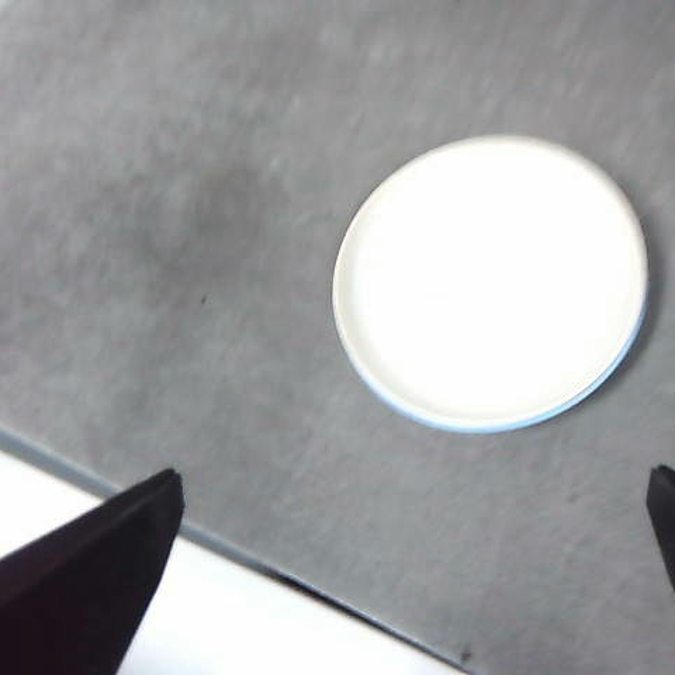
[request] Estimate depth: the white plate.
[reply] 440 mm
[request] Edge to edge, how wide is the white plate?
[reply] 208 mm
